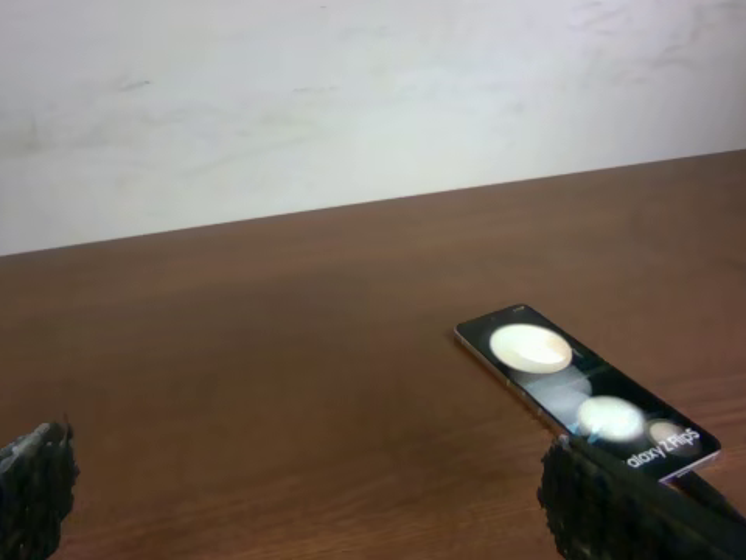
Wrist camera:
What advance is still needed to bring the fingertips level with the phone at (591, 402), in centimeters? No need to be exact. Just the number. 18
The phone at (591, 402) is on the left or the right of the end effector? right
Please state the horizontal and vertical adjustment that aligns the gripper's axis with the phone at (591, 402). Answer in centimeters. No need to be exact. 17 right; 14 down
